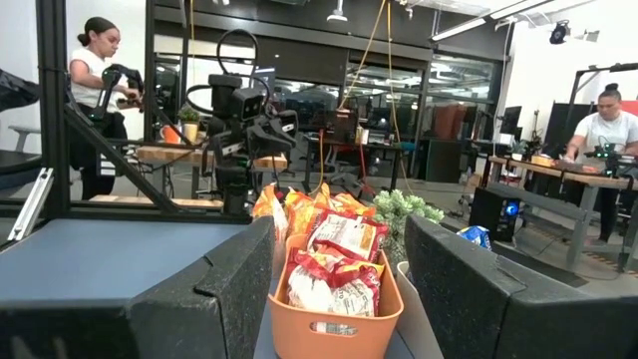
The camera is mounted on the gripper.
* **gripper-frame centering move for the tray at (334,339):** right by 0.6 centimeters / down by 20.3 centimeters
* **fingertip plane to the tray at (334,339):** 14.5 centimeters
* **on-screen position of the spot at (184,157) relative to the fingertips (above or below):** above
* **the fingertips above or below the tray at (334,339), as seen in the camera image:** above
